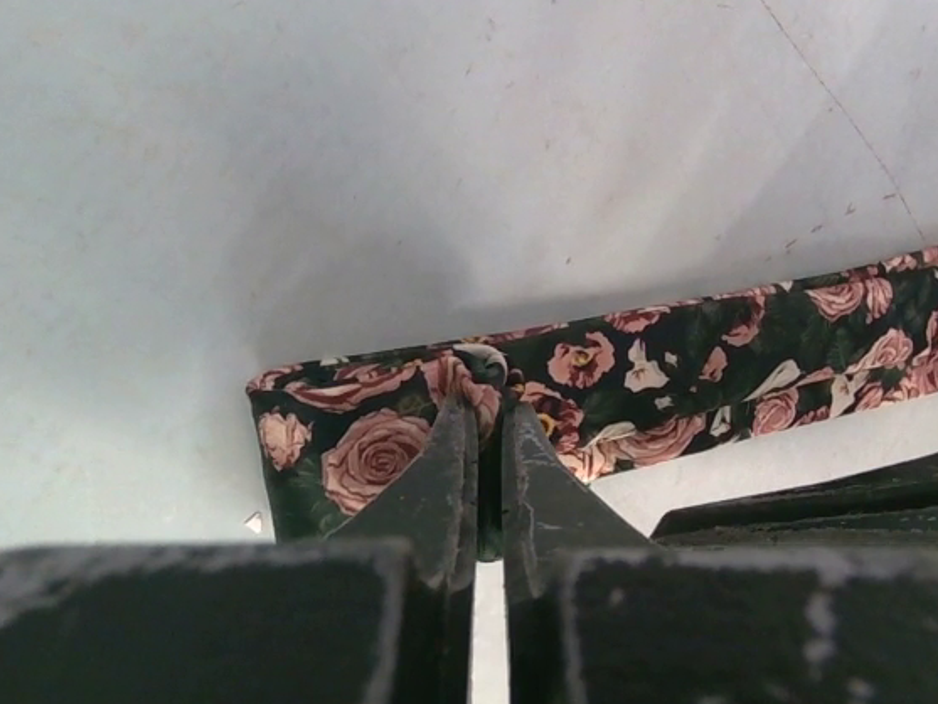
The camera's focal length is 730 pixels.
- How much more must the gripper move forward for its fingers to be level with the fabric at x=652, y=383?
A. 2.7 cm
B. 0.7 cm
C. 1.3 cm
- A.
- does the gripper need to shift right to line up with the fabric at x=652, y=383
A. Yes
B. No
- A.
